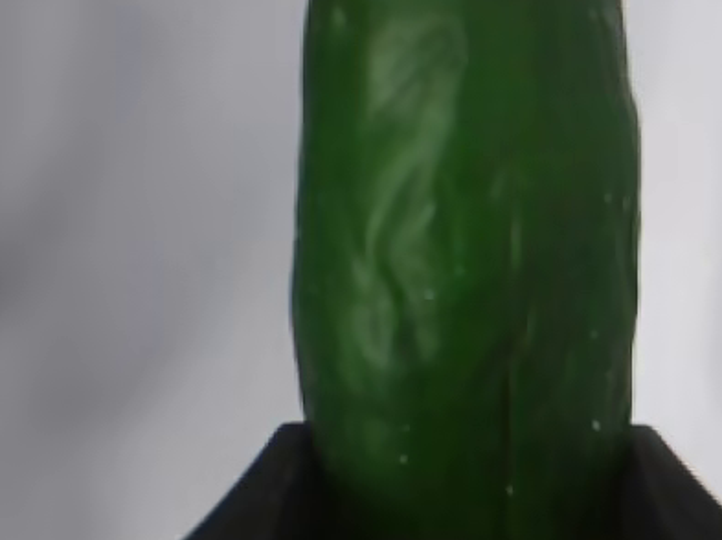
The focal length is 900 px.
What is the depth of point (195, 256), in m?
0.27
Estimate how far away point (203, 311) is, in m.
0.27
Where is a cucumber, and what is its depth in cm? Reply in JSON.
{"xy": [471, 190], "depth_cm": 8.8}
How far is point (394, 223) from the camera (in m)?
0.09
